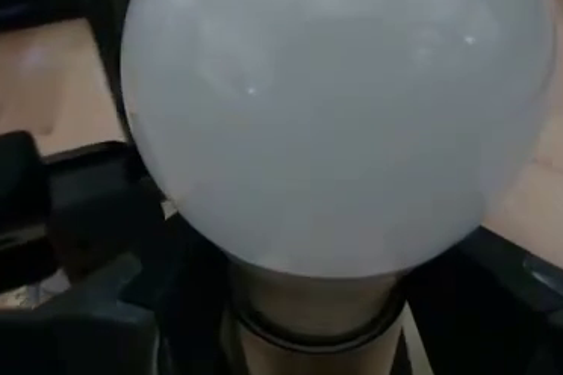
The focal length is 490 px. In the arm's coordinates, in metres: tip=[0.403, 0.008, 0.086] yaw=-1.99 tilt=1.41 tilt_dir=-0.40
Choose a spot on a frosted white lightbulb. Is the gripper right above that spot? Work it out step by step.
Frosted white lightbulb: at (338, 56)
Where the gripper would land: below the picture
Offset right in the picture ≈ 0.004 m
Offset up in the picture ≈ -0.031 m (as if seen from straight overhead; perspective puts the point's pixel above the landing spot)
Picture right, in the arm's axes = (cos(yaw), sin(yaw)) = (cos(-1.99), sin(-1.99)) = (-0.407, -0.913)
Picture up, in the arm's axes = (-sin(yaw), cos(yaw)) = (0.913, -0.407)
Move = offset right · picture right + offset up · picture up = 0.004 · (-0.407, -0.913) + (-0.031) · (0.913, -0.407) = (-0.030, 0.009) m
Goal = tip + move = (0.403, 0.008) + (-0.030, 0.009) = (0.373, 0.017) m
Length of the move = √((-0.030)² + 0.009²) = 0.031 m
Lined up (within 0.02 m)? 0.031 ≥ 0.02, so no
